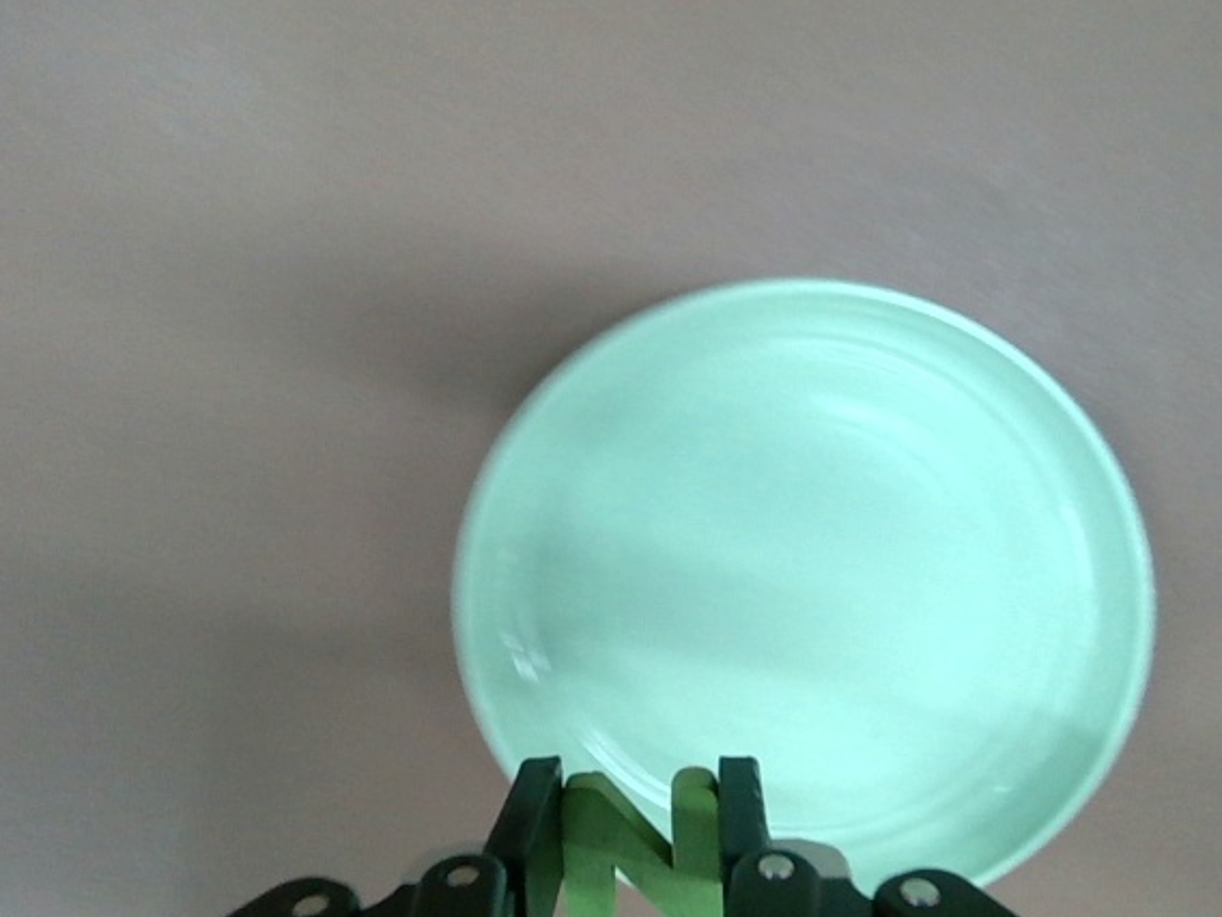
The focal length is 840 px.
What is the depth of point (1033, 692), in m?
0.25
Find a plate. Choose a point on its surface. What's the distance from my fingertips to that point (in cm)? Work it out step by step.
Where the fingertips would meet: pixel (638, 801), depth: about 16.4 cm
Plate: pixel (801, 526), depth: about 25.5 cm
Ahead = object depth - fingertip depth = 25.5 - 16.4 = 9.1 cm
Right of the fingertips: about 4.4 cm
Down from the fingertips: about -5.1 cm
Straight-line distance = sqrt(ahead^2 + right^2 + down^2) = sqrt(9.1^2 + 4.4^2 + (-5.1)^2) = 11.3 cm
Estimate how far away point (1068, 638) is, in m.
0.25
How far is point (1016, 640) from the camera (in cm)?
25.4
